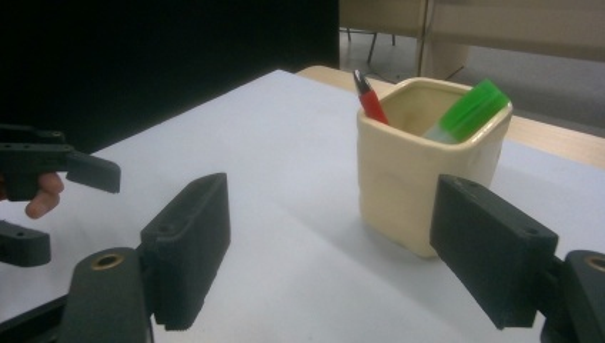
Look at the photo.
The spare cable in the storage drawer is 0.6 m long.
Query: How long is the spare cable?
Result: 0.6 m
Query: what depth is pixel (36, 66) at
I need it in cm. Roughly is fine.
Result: 66 centimeters
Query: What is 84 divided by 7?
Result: 12
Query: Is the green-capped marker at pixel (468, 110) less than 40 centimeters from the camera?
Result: yes
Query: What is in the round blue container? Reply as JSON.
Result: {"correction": "The container is cream and squarish, not round and blue", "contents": ["red pen", "green-capped item"]}
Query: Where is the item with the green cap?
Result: It is inside the cream-coloured container on the table.
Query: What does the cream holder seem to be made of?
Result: Glazed ceramic, by the look of it
